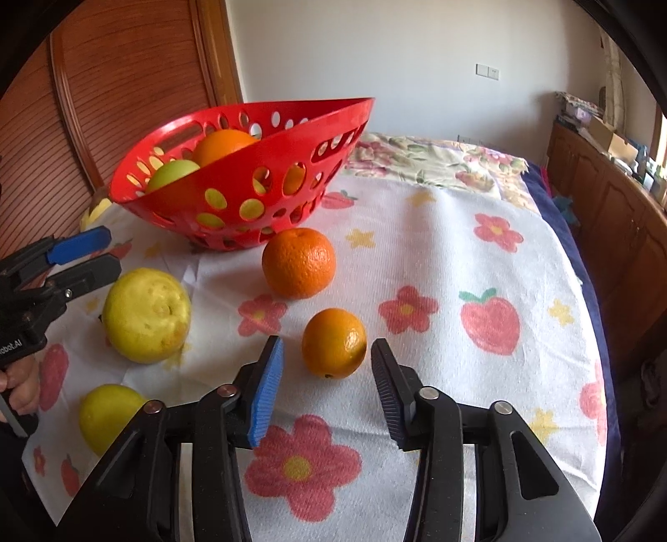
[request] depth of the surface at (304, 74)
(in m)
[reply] 1.514m.
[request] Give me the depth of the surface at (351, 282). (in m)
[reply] Looks like 0.173m.
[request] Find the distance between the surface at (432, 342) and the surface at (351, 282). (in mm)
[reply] Estimated: 67mm.
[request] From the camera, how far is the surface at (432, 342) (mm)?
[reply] I'd say 133mm.
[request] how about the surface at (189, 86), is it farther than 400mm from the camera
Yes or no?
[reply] Yes.
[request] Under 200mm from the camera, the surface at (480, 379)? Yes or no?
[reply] Yes.
